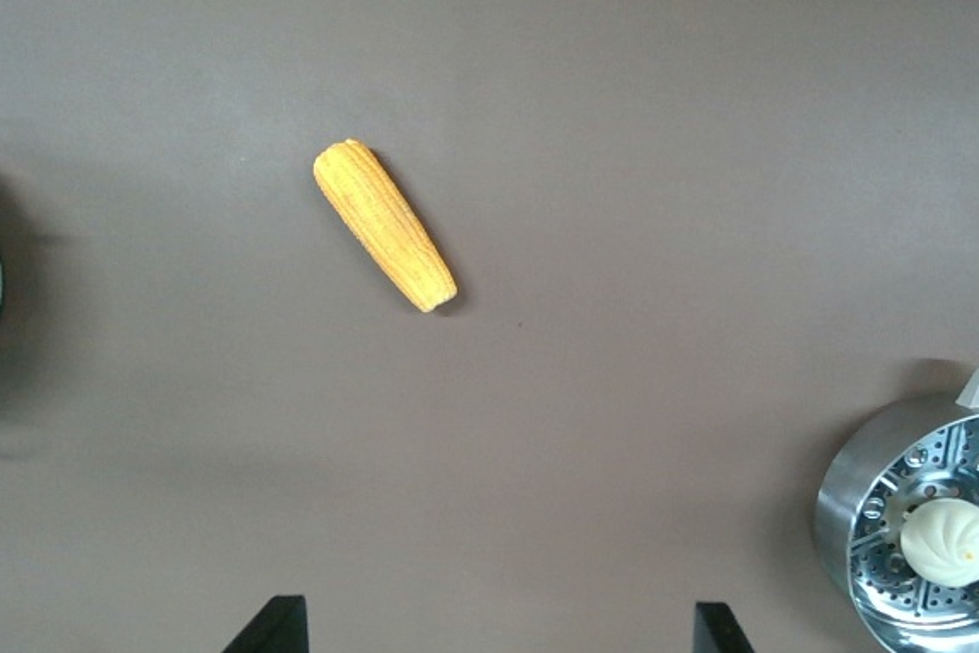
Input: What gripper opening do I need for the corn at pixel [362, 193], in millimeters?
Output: 49 millimeters
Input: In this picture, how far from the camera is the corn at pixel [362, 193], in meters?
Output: 0.530 meters
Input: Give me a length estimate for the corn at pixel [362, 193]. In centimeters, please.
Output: 15.2 centimeters
